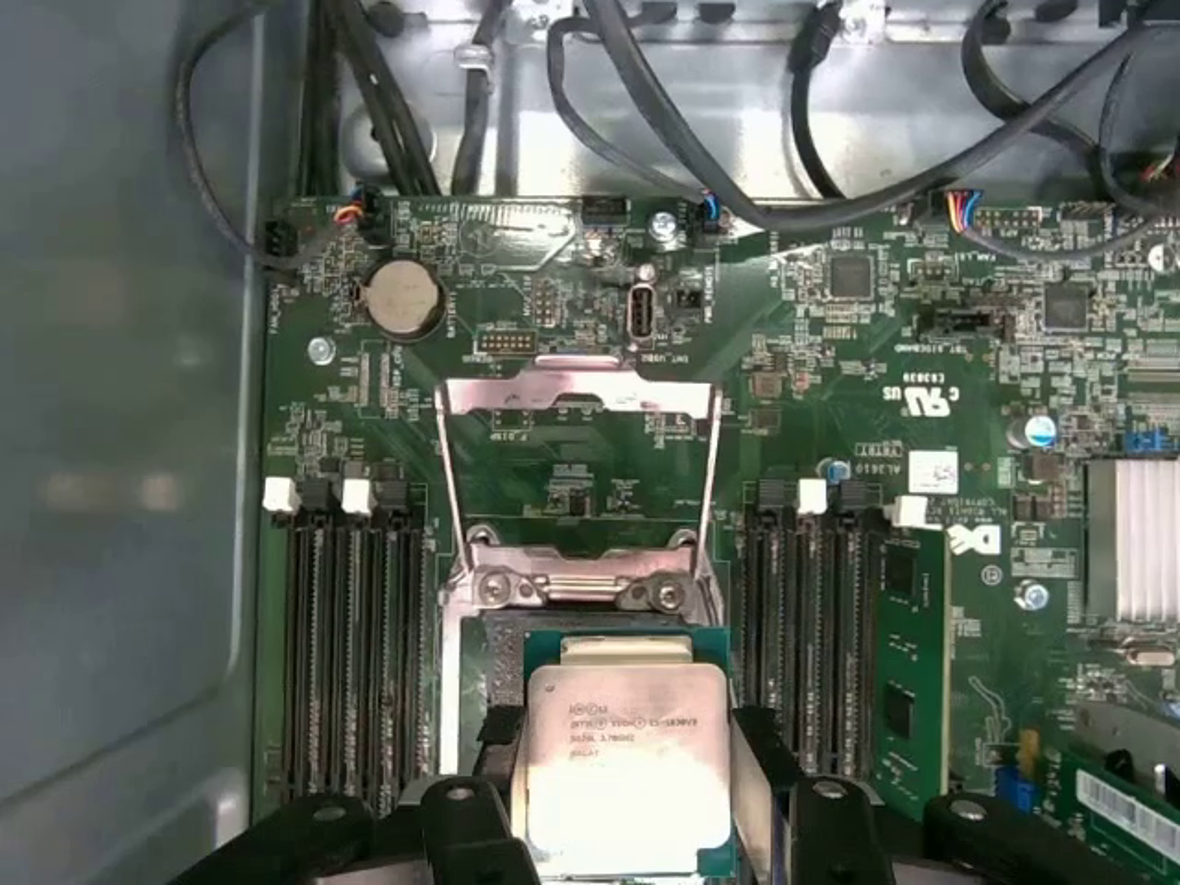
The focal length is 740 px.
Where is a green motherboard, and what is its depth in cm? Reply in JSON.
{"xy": [924, 644], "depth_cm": 17.0}
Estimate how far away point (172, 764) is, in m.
0.17
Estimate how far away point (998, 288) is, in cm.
19.8
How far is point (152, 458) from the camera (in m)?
0.16
